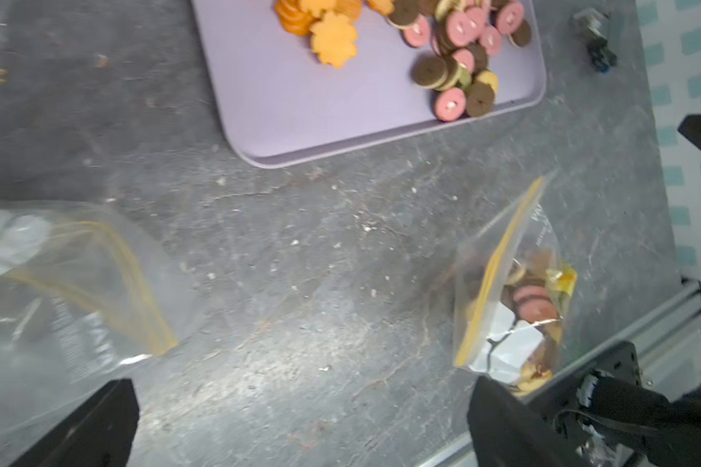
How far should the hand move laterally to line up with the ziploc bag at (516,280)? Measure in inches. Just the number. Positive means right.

7

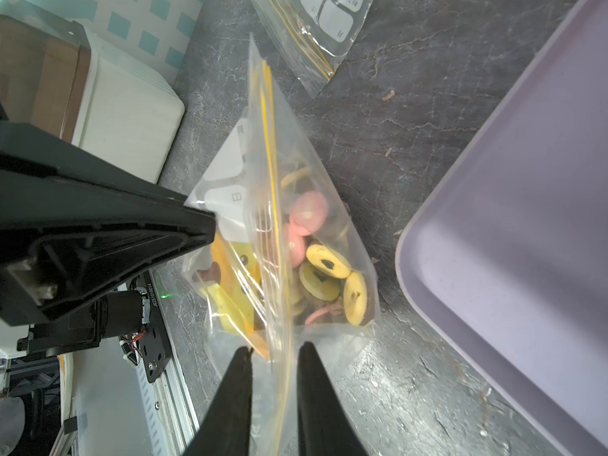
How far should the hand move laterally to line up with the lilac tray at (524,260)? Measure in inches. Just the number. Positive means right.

5

